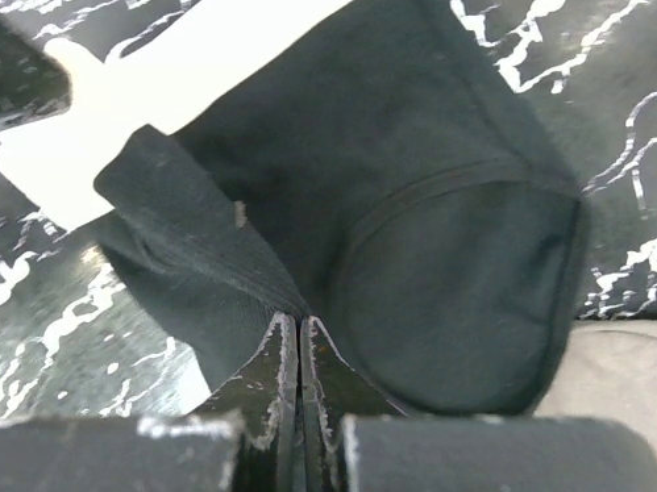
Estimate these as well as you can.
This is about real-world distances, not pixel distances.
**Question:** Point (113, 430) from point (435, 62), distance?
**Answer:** ~21.5 cm

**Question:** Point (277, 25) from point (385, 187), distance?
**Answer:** ~8.3 cm

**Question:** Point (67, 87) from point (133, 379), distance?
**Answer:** ~15.2 cm

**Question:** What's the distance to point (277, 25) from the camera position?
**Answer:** ~21.9 cm

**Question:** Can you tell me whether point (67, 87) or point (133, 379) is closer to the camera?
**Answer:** Point (67, 87)

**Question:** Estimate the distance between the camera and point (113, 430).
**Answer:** ~3.3 cm

